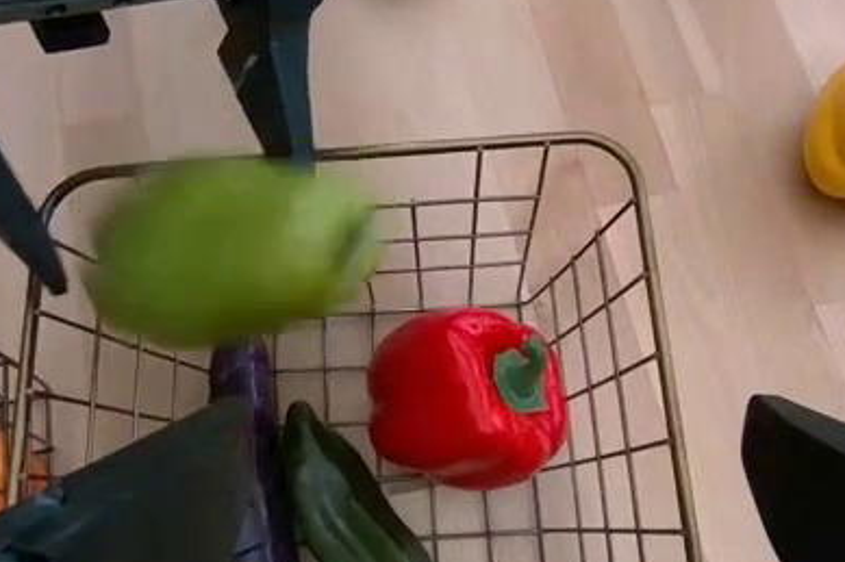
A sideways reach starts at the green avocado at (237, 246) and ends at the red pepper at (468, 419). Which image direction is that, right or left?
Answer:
right
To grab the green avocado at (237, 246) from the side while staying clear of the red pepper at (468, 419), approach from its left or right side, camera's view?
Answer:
left
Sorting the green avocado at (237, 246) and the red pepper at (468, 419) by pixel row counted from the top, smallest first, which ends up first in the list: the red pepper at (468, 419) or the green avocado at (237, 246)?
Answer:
the green avocado
